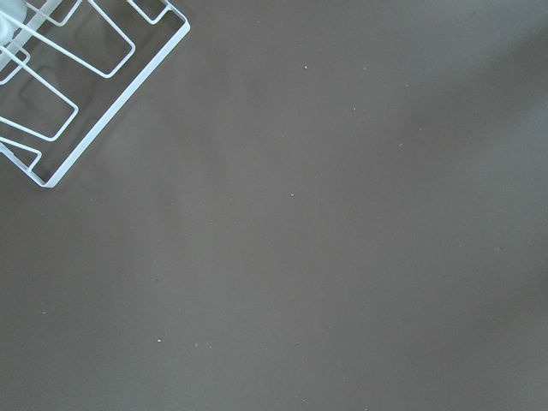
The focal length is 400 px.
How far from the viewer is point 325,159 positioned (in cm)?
41.0

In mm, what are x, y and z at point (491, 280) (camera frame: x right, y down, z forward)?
(217, 73, 399)

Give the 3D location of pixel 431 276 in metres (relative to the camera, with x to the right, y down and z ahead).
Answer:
(0.159, 0.070, 0.401)

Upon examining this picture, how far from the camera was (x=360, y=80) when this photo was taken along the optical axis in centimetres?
41.2

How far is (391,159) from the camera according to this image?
0.41 metres

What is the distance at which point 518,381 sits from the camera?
1.293 ft

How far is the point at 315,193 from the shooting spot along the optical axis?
408 millimetres

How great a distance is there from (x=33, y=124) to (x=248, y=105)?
229 millimetres

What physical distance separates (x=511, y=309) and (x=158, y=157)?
39.0 centimetres

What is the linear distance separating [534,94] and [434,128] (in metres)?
0.11

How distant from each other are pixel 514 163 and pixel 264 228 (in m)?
0.26

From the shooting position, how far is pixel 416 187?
0.41 m

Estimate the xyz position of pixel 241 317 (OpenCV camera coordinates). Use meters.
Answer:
(-0.033, 0.111, 0.406)

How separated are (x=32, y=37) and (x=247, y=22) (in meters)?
0.23

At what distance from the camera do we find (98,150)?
418 millimetres

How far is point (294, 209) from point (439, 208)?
14.7 cm

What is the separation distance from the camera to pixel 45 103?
1.380 ft

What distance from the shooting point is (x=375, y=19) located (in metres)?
0.41
